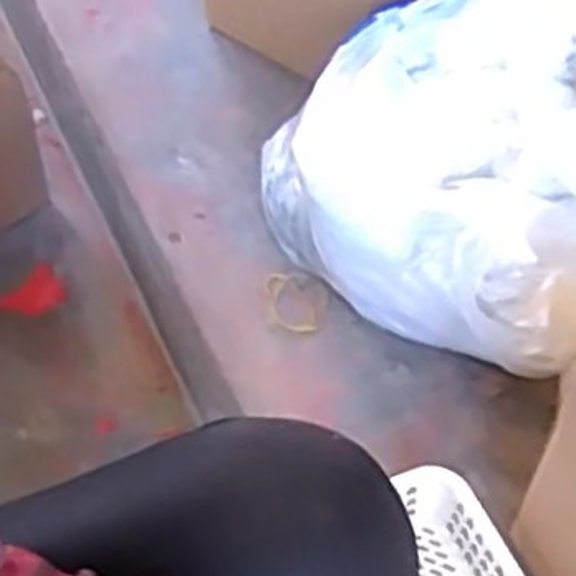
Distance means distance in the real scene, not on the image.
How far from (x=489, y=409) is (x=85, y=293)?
46.4 cm

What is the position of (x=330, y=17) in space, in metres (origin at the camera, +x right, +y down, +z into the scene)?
(0.034, -0.220, 0.855)

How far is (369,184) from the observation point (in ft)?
2.258

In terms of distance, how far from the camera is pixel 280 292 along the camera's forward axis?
0.800 m

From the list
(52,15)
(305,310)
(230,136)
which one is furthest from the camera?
(52,15)

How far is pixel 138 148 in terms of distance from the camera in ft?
2.966

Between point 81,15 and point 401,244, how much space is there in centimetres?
45.9

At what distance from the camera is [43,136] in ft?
3.864

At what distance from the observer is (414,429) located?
0.728 metres

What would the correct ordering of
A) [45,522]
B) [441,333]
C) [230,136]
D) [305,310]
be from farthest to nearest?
1. [230,136]
2. [305,310]
3. [441,333]
4. [45,522]

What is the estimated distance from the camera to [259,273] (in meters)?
0.811

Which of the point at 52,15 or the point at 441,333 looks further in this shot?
the point at 52,15

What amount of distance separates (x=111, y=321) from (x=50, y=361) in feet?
0.234

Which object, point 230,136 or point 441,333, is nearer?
point 441,333

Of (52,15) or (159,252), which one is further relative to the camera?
(52,15)

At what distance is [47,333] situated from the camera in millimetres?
1017

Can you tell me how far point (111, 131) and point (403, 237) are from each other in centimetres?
34.2

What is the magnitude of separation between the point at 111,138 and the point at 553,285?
1.423ft

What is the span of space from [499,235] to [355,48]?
0.655ft

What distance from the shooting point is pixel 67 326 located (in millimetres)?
1024

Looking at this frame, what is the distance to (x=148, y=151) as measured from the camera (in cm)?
90.2

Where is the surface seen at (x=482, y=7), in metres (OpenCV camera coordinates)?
(0.140, -0.202, 0.760)

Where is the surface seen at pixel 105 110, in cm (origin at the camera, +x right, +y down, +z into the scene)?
(-16.5, -16.0, 94.2)
